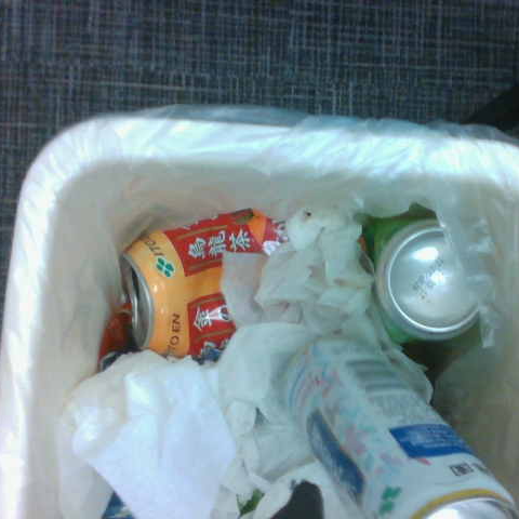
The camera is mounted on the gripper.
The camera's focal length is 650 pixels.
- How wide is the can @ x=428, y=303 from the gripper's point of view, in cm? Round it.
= 4
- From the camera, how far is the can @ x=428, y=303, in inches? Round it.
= 12
